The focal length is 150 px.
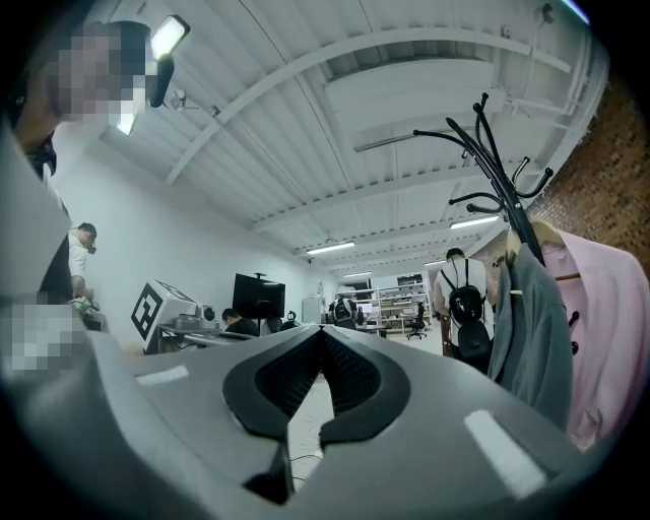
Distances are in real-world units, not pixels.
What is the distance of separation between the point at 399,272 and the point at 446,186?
110.27 inches

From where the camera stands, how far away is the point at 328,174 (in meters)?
2.015

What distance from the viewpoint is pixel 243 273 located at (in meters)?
2.760

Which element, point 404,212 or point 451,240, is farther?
point 451,240

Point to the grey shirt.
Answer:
[533,334]

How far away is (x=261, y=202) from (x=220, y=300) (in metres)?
1.819

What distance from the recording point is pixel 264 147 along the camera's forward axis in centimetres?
155.6

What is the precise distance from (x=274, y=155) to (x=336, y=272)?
3.731 meters

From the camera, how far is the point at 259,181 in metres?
2.060

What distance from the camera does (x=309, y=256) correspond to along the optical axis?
4.551 m

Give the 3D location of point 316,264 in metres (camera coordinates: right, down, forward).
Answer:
(-0.227, 0.307, 4.613)

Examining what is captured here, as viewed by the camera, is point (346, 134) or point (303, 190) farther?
point (303, 190)

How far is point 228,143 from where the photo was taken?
4.638 feet

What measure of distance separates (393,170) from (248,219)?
284.3 centimetres

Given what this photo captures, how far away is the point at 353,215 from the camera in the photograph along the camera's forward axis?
3023mm

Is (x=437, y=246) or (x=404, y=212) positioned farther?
(x=437, y=246)

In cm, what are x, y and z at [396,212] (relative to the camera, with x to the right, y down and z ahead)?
(149.0, -85.5, 291.0)

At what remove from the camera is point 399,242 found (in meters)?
4.020
